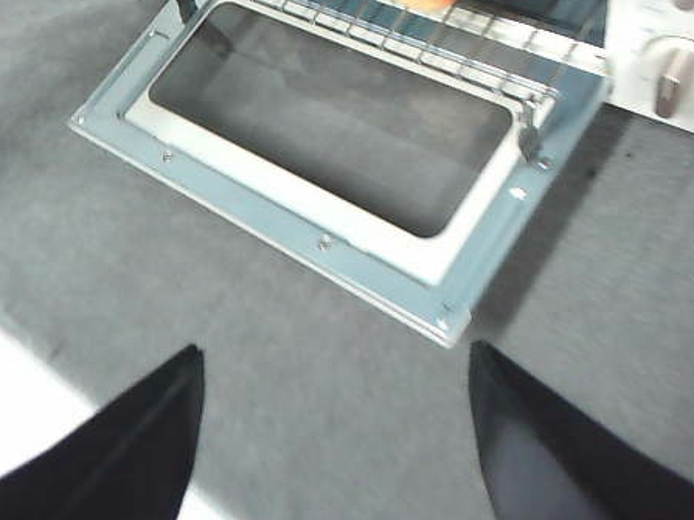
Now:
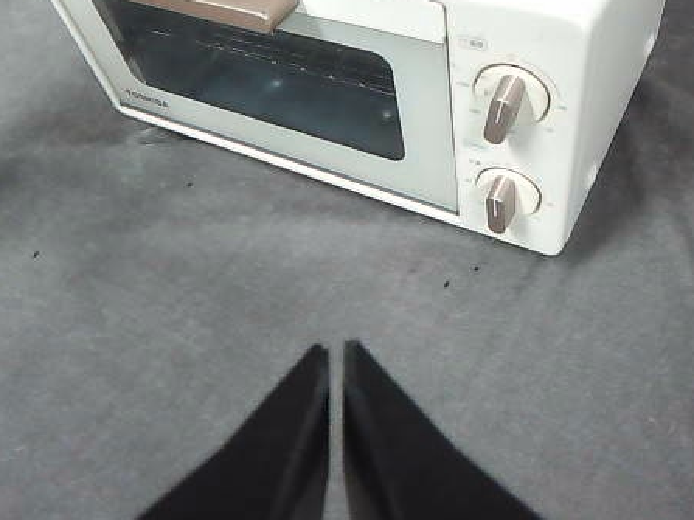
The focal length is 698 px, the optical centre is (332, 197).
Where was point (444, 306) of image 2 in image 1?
[588, 199]
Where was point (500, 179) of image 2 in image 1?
[678, 52]
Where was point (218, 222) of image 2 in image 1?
[323, 97]
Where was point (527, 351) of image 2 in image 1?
[688, 255]
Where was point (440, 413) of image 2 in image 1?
[580, 321]
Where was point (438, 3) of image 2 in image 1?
out of view
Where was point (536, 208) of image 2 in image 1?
out of view
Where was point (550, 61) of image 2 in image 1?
out of view
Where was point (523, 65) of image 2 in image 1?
out of view
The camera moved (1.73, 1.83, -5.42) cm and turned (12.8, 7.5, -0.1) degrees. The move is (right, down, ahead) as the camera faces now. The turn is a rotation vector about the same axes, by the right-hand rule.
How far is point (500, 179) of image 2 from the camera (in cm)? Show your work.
Same point in image 1: (678, 52)
Lens distortion: small
Corrected for the turn = (678, 52) rotated by (-12.8, -7.5, 0.1) degrees = (565, 214)
Shift in x = 565 - 500 = 65 px
Pixels from centre = 565 - 332 = 233 px
Depth = (focal length * move right - pixels from centre * move ahead) / shift = (698 * 1.73 - 233 * (-5.42)) / 65 = (1207.54 - (-1262.86)) / 65 = 2470.4 / 65 = 38.0 cm
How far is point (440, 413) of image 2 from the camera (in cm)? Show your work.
Same point in image 1: (580, 321)
Lens distortion: small
Corrected for the turn = (580, 321) rotated by (-12.8, -7.5, 0.1) degrees = (493, 484)
Shift in y = 484 - 413 = 71 px
Pixels from centre = 484 - 197 = 287 px
Depth = (focal length * move down - pixels from centre * move ahead) / shift = (698 * 1.83 - 287 * (-5.42)) / 71 = (1277.34 - (-1555.54)) / 71 = 2832.88 / 71 = 39.9 cm
